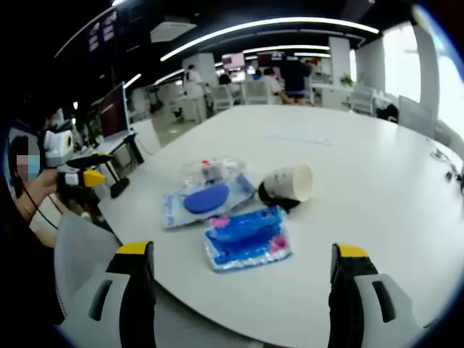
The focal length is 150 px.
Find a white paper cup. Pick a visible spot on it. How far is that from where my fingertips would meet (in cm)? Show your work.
Where the fingertips would meet: at (252, 239), depth: about 12.8 cm
White paper cup: at (291, 183), depth: about 24.9 cm
Ahead = object depth - fingertip depth = 24.9 - 12.8 = 12.1 cm
Right of the fingertips: about 7.6 cm
Down from the fingertips: about -4.4 cm
Straight-line distance = sqrt(ahead^2 + right^2 + down^2) = sqrt(12.1^2 + 7.6^2 + (-4.4)^2) = 15.0 cm
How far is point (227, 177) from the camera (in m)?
0.39
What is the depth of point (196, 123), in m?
3.62
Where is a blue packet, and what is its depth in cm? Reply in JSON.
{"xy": [251, 239], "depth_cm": 23.2}
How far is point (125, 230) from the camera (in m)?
0.30
